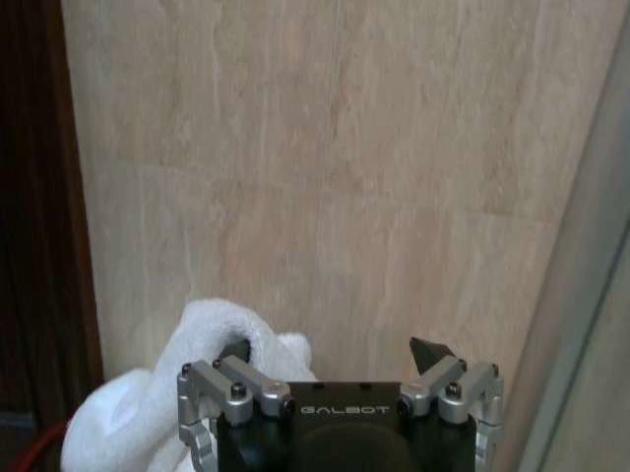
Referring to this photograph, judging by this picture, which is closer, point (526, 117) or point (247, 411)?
point (247, 411)

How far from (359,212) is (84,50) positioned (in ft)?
0.885

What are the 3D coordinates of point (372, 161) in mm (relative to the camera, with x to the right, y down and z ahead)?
(50, -58, 297)

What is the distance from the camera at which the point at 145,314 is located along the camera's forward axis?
0.346 meters

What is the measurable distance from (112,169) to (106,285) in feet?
0.330

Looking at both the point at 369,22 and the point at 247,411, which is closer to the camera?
the point at 247,411

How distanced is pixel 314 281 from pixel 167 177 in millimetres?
162

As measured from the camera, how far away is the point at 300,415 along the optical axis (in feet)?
0.409

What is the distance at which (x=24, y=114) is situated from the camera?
0.276m

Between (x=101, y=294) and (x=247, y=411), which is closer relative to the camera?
(x=247, y=411)

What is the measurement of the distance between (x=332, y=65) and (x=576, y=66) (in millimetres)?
210

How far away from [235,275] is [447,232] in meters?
0.217

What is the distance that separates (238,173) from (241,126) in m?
0.033

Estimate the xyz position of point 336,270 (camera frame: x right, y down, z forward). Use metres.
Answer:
(0.018, 0.021, 0.328)

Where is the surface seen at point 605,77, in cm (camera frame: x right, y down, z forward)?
(24.9, -10.9, 27.3)

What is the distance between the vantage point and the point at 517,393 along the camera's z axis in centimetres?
37.0

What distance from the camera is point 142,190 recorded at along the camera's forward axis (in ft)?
1.009

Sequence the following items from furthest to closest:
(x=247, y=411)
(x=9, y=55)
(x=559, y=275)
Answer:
1. (x=559, y=275)
2. (x=9, y=55)
3. (x=247, y=411)

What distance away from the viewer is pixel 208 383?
0.438 feet

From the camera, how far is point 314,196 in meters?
0.306

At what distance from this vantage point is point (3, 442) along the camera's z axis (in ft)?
1.758

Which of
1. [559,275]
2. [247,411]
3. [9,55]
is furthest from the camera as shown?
[559,275]

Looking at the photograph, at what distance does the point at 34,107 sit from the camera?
0.898 feet
